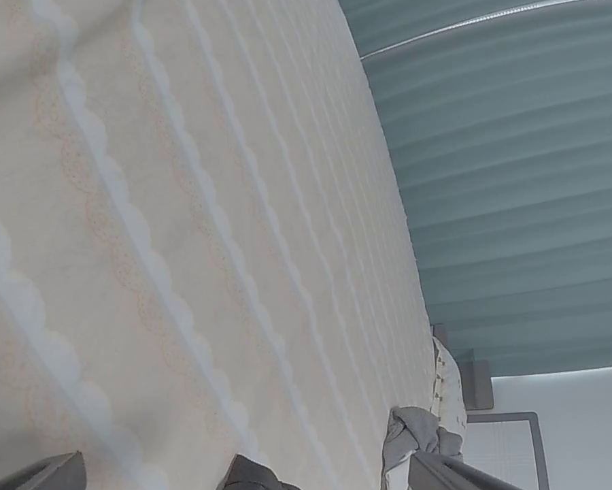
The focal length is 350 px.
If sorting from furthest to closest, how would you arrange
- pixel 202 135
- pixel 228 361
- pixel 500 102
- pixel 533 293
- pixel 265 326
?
pixel 533 293, pixel 500 102, pixel 265 326, pixel 202 135, pixel 228 361

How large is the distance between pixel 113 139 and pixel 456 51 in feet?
5.037

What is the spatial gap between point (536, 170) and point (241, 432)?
1602 millimetres

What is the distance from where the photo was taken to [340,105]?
0.701 meters

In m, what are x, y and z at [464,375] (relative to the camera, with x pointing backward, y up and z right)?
(-1.718, -0.652, 0.843)

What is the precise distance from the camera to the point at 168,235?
20.0 cm

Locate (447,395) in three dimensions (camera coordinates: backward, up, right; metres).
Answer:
(-1.216, -0.541, 0.543)

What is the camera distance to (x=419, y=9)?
1.303 meters

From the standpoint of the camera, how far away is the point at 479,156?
1443 millimetres

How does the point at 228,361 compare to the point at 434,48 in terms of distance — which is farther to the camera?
the point at 434,48

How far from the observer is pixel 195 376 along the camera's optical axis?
0.641ft

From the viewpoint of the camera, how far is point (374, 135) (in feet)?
3.424

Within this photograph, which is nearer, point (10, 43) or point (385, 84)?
point (10, 43)

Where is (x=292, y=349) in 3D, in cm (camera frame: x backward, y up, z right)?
(-31.3, -9.5, -1.1)

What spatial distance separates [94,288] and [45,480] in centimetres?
10.4

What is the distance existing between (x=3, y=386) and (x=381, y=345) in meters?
0.594

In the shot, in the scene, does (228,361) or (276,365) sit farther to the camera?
(276,365)

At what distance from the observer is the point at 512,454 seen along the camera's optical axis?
1.246m

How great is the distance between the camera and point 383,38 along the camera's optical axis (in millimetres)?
1389

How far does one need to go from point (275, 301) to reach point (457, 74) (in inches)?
56.84

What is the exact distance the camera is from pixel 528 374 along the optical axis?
169.3cm

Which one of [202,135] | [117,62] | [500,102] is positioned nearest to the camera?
[117,62]

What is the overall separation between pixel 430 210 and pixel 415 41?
717mm
